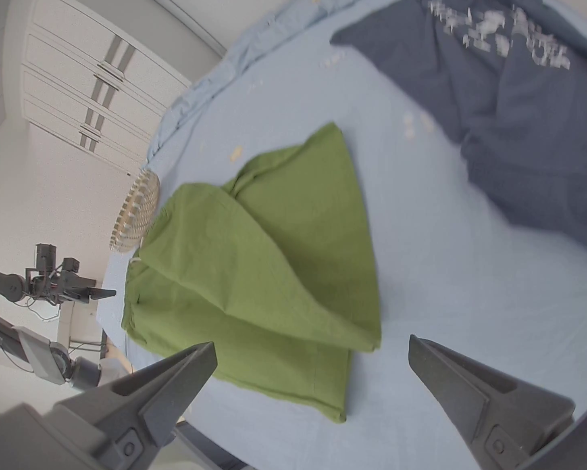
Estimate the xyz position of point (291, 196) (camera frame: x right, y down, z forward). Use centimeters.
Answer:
(-0.3, -4.2, 22.5)

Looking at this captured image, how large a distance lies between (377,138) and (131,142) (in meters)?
2.276

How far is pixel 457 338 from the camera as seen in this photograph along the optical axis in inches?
3.90

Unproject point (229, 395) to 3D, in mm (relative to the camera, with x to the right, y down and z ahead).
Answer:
(-72, 171, 186)

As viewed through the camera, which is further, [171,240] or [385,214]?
[171,240]

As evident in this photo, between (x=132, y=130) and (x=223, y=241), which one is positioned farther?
(x=132, y=130)

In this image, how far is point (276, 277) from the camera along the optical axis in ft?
0.594

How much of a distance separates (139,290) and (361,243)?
421 mm

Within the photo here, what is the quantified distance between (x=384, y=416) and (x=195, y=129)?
812 millimetres

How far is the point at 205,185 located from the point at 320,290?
0.824 feet

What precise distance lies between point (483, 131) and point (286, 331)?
21.4cm

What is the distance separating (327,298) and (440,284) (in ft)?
0.278

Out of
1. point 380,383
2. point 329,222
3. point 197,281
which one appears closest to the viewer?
point 380,383

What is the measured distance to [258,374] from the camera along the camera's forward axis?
160 millimetres

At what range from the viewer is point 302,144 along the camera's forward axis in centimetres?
23.6

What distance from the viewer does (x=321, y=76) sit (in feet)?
0.975

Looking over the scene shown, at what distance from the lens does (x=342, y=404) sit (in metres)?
0.118

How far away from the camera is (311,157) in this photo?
0.227 m

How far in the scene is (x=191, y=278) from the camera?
241 millimetres

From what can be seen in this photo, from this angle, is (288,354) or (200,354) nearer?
(200,354)

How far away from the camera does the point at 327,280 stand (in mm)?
167

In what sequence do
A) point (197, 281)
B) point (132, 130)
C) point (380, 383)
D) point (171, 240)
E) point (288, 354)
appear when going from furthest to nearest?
point (132, 130), point (171, 240), point (197, 281), point (288, 354), point (380, 383)

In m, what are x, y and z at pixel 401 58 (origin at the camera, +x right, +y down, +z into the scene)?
(0.133, -0.226, 0.197)
